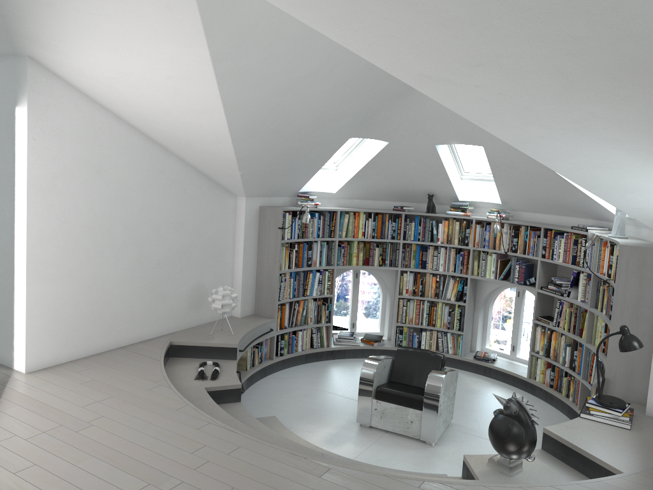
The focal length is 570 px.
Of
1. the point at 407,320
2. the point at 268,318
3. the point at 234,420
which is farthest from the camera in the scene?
the point at 407,320

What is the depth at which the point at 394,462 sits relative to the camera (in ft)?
16.5

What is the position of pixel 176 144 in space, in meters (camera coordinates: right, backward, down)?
(-1.49, -5.59, -0.83)

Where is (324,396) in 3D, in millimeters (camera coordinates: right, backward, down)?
(-18, -6402, 1907)

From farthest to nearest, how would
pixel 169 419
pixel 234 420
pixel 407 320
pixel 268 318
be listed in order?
pixel 407 320, pixel 268 318, pixel 234 420, pixel 169 419

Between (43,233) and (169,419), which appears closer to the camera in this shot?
(169,419)

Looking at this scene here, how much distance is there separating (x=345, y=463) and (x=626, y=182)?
2715mm

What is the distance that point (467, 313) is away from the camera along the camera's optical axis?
7.52 m

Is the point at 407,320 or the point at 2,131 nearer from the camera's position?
the point at 2,131

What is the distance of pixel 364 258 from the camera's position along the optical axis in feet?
25.4

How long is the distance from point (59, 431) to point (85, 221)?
1.96 metres

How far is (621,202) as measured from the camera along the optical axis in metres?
4.13

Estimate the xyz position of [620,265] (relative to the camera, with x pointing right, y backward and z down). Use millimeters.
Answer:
(2567, -4942, 324)

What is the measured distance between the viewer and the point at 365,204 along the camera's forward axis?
793cm

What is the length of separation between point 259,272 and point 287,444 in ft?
9.33

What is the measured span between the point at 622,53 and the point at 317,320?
5.51m

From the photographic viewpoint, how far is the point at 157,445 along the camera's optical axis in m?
3.68

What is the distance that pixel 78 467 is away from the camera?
337 cm

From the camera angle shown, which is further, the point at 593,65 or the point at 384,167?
the point at 384,167

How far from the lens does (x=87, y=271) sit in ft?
16.9

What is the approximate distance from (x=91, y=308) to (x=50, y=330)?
42cm

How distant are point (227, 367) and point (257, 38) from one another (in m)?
3.31

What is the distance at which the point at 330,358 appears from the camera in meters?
7.64
